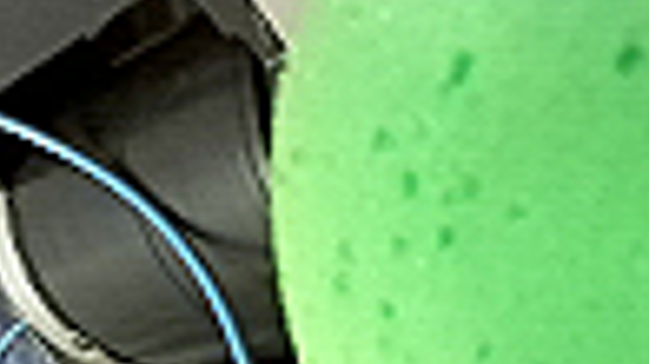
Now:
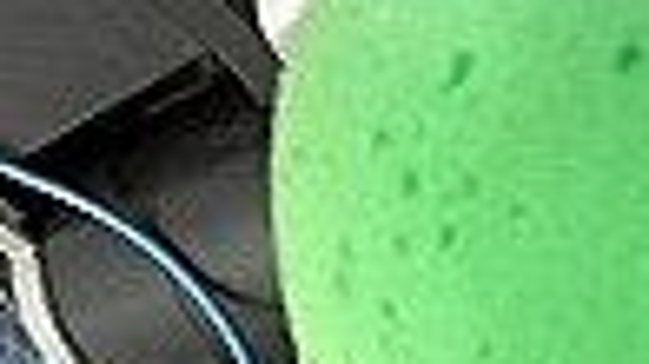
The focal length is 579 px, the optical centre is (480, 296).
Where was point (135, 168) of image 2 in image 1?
[104, 107]
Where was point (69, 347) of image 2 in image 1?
[43, 299]
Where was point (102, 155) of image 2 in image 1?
[70, 94]
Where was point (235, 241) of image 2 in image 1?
[205, 179]
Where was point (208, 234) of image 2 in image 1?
[178, 173]
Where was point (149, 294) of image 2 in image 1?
[123, 241]
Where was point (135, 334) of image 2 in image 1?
[107, 278]
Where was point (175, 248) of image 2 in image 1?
[145, 188]
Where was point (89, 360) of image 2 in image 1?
[64, 313]
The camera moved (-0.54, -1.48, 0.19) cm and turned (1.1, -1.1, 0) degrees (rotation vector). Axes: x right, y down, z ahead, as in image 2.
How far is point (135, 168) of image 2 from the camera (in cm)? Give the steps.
In image 1: (104, 107)
Lens distortion: small
Corrected for the turn = (104, 107) rotated by (-1.1, 1.1, 0) degrees = (122, 121)
Shift in y = 121 - 168 = -47 px
Pixels from centre = 121 - 296 = -175 px
Depth = (focal length * move down - pixels from centre * move ahead) / shift = (579 * (-1.48) - (-175) * 0.19) / (-47) = (-856.92 - (-33.25)) / (-47) = -823.67 / (-47) = 17.5 cm
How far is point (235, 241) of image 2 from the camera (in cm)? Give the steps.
In image 1: (205, 179)
Lens distortion: small
Corrected for the turn = (205, 179) rotated by (-1.1, 1.1, 0) degrees = (219, 192)
Shift in y = 192 - 241 = -49 px
Pixels from centre = 192 - 296 = -104 px
Depth = (focal length * move down - pixels from centre * move ahead) / shift = (579 * (-1.48) - (-104) * 0.19) / (-49) = (-856.92 - (-19.76)) / (-49) = -837.16 / (-49) = 17.1 cm
